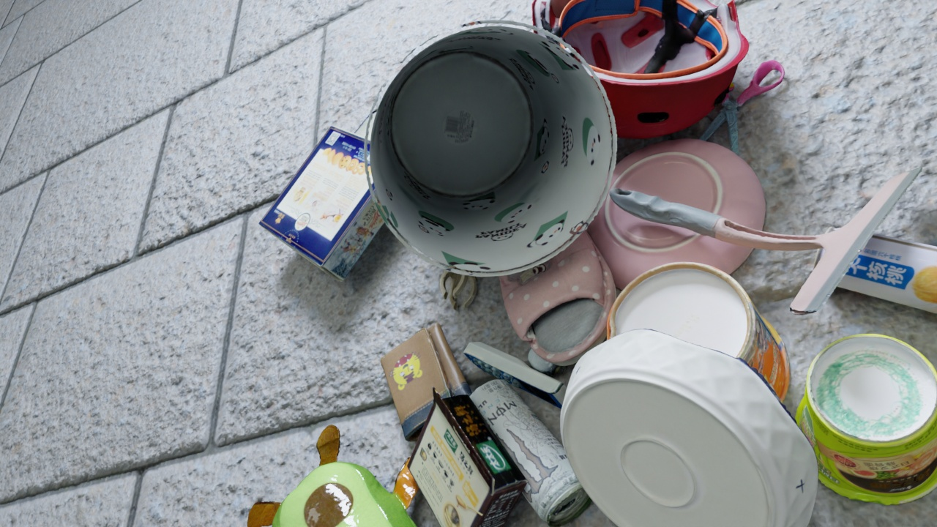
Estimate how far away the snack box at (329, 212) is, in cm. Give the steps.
Opposite edges: (362, 138), (285, 243)
Physical size across the line of sight ≈ 17.8 cm
Size in pixels = √((362 − 285)² + (243 − 138)²) = 130 px
Focal length ≈ 670 px
Distance = focal length × physical size ÷ size in pixels = 670 × 17.8 ÷ 130 = 91.7 cm
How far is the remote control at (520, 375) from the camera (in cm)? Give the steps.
Opposite edges: (465, 347), (563, 395)
Physical size across the line of sight ≈ 11.4 cm
Size in pixels = √((563 − 465)² + (395 − 347)²) = 109 px
Distance = focal length × physical size ÷ size in pixels = 670 × 11.4 ÷ 109 = 70.1 cm
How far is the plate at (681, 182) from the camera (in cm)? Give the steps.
Opposite edges: (591, 223), (764, 222)
Physical size across the line of sight ≈ 18.4 cm
Size in pixels = √((764 − 591)² + (223 − 222)²) = 173 px
Distance = focal length × physical size ÷ size in pixels = 670 × 18.4 ÷ 173 = 71.3 cm
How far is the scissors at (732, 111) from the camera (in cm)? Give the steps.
Opposite edges: (781, 65), (730, 148)
Physical size across the line of sight ≈ 10.9 cm
Size in pixels = √((781 − 730)² + (148 − 65)²) = 97 px
Distance = focal length × physical size ÷ size in pixels = 670 × 10.9 ÷ 97 = 75.3 cm
